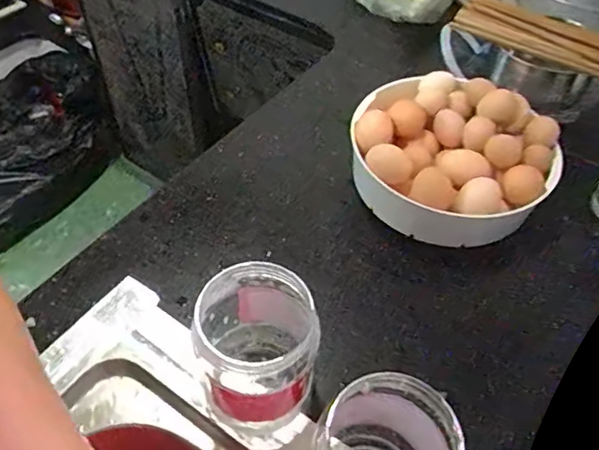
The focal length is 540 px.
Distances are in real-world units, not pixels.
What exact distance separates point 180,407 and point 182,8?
2.871 feet

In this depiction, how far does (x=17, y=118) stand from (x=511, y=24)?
4.947 feet

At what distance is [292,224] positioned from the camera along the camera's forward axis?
0.60m

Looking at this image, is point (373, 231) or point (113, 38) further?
point (113, 38)

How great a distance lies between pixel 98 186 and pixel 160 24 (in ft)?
2.09

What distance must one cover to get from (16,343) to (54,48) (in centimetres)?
157.4

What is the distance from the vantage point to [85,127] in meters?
1.64

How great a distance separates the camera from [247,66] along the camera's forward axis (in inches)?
42.56

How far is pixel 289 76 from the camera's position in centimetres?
102.2

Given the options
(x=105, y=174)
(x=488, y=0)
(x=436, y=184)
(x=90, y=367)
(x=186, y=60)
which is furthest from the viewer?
(x=105, y=174)

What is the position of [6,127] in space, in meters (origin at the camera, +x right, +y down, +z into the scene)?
(-0.896, -0.298, 1.642)

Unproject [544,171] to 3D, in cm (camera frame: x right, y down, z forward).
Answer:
(25.2, -5.5, 55.1)

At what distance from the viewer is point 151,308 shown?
52.0 centimetres

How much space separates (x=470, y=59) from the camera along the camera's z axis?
736 mm

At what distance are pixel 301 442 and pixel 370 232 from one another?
23.5cm

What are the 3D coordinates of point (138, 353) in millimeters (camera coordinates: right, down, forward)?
(-147, 118, 492)

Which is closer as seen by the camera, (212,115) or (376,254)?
(376,254)

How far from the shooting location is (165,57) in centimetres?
121.4

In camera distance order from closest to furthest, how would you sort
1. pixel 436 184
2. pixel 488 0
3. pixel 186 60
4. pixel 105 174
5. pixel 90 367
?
pixel 90 367 → pixel 436 184 → pixel 488 0 → pixel 186 60 → pixel 105 174

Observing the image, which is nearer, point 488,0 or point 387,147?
point 387,147

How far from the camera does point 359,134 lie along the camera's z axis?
0.60 m

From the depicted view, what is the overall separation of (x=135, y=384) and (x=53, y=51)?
1.47m

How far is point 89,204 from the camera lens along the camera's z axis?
161.2 cm
